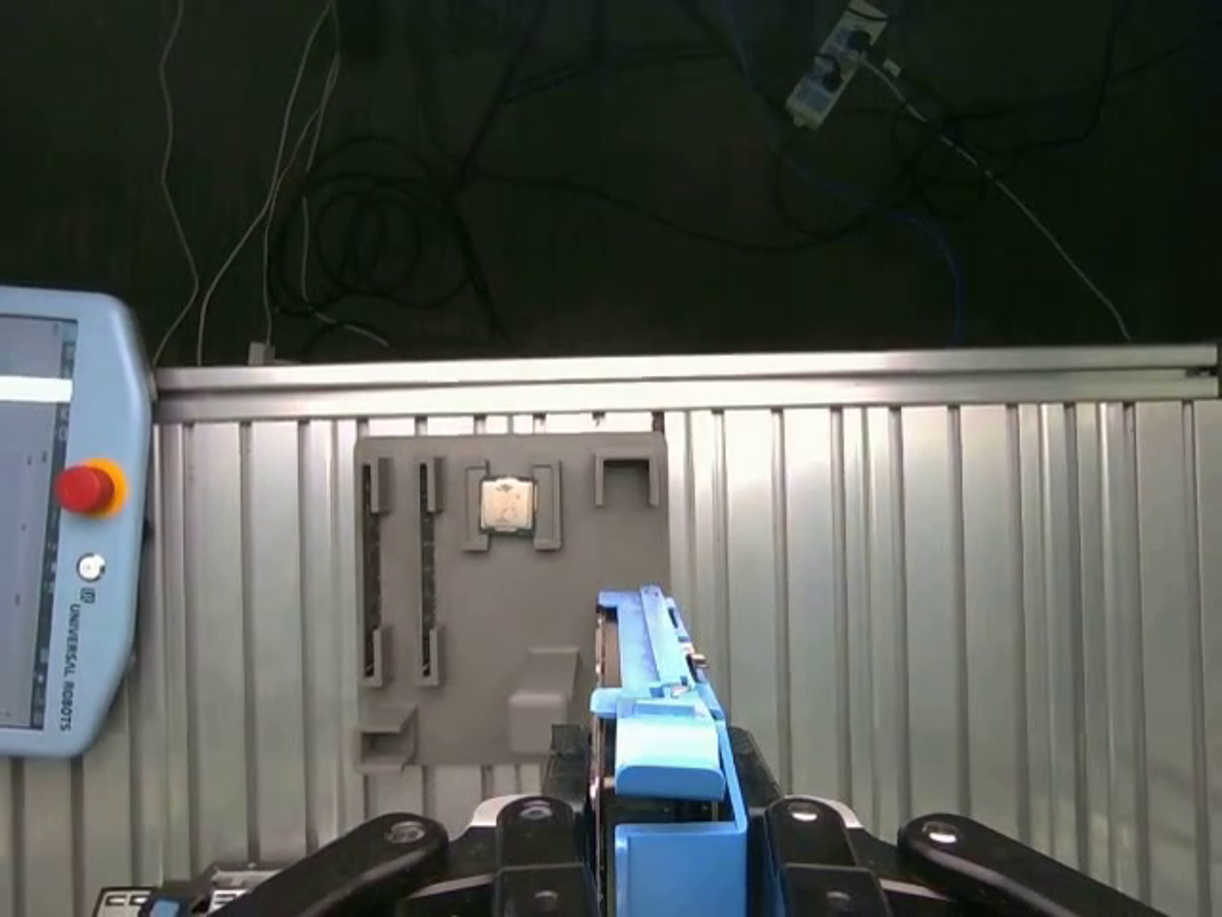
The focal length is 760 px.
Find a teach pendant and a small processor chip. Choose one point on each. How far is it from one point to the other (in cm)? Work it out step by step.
Teach pendant: at (58, 554), depth: about 47.0 cm
Small processor chip: at (506, 503), depth: about 48.3 cm
Gap across the image: about 28.3 cm
Depth gap = 48.3 - 47.0 = 1.3 cm
Total distance = sqrt(gap across the image^2 + depth gap^2) = sqrt(28.3^2 + 1.3^2) = 28.3 cm
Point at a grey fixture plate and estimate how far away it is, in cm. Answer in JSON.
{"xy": [449, 667], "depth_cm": 49.3}
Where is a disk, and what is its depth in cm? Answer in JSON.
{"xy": [648, 660], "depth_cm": 17.7}
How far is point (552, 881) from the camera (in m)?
0.092
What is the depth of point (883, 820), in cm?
49.8
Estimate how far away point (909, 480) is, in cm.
50.4
